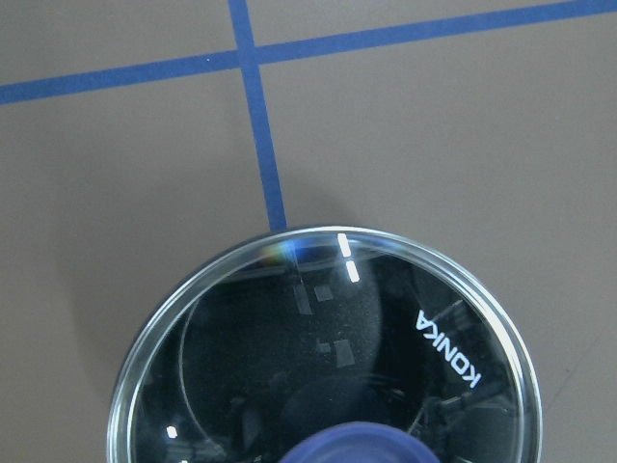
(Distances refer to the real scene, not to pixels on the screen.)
What's the distance between point (347, 41) and point (269, 63)?
~4.7 cm.

Let me know the depth of point (329, 53).
~25.6 cm.

What's the distance between point (370, 29) and point (329, 53)?
~2.8 cm.

What's the camera's distance to point (347, 41)?
~25.7 cm.

